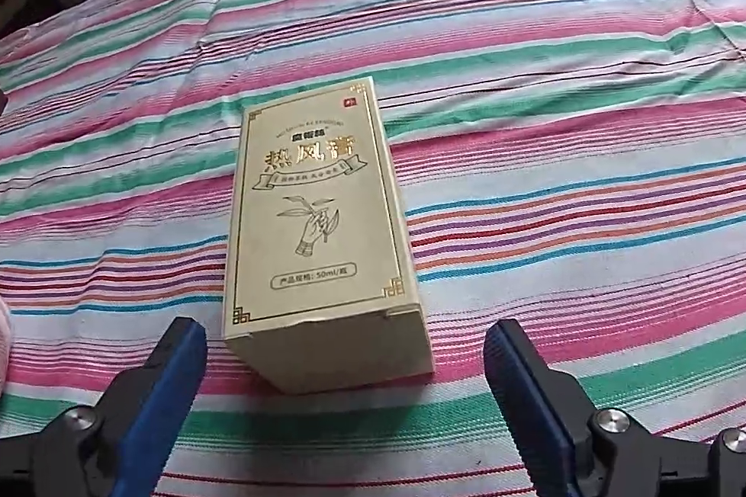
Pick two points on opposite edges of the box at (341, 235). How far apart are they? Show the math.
Actual span ≈ 5.1 cm
Opposite edges: (227, 258), (404, 223)
Span in pixels = √((404 − 227)² + (258 − 223)²) = 180 px
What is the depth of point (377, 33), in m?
0.275
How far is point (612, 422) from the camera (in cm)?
6.8
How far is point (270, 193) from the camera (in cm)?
14.4
